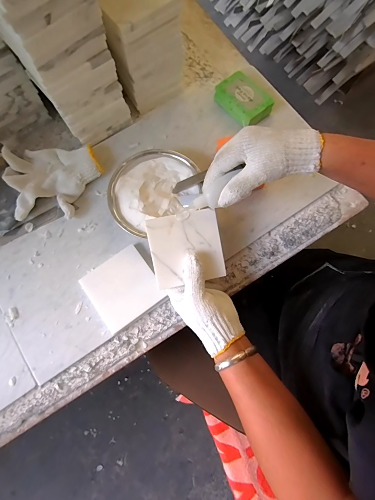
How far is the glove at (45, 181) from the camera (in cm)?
43.8
